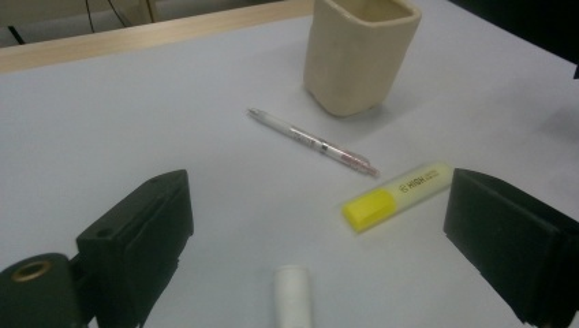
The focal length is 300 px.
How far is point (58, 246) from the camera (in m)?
0.211
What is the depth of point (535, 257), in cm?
6.5
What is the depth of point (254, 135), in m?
0.300
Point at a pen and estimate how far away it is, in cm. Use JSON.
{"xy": [344, 156], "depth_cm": 28.4}
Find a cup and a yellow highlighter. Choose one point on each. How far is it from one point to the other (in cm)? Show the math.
Cup: pixel (362, 30), depth ≈ 24.5 cm
Yellow highlighter: pixel (418, 183), depth ≈ 26.4 cm
Offset across the image ≈ 14.0 cm
Depth offset = 26.4 − 24.5 = 1.9 cm
Total distance = √(offset across the image² + depth offset²) = √(14.0² + 1.9²) = 14.1 cm
